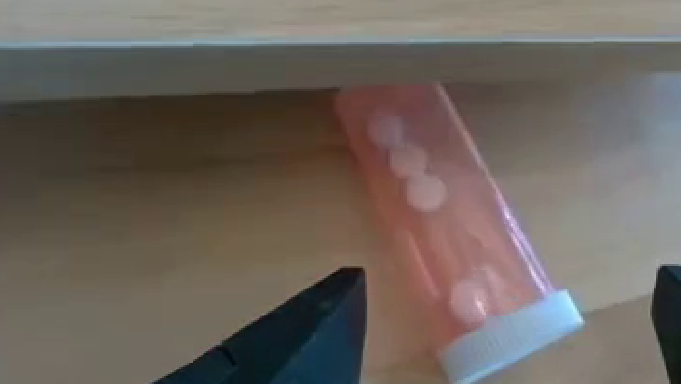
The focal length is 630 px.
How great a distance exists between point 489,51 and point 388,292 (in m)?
0.059

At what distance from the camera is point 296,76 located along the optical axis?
0.102 metres

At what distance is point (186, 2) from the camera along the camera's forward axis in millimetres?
93

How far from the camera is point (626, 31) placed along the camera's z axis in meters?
0.117

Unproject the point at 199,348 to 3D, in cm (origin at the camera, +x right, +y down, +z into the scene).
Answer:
(-2.5, 2.9, 12.2)

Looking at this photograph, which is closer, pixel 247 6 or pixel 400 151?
pixel 247 6

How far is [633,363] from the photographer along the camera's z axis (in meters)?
0.149

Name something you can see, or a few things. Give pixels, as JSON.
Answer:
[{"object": "pink vial", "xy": [444, 224]}]

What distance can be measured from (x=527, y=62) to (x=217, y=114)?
0.070 m

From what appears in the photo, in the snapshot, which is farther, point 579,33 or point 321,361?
point 579,33

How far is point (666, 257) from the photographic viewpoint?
167mm

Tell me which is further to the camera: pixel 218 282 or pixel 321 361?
pixel 218 282

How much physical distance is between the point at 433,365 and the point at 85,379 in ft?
0.217

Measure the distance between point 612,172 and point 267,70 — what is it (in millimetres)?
119

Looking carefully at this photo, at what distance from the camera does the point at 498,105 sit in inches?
6.89

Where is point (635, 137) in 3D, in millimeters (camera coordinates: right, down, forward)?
(93, -17, 185)

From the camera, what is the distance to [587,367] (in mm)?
145

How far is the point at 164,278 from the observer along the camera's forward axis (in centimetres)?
12.5
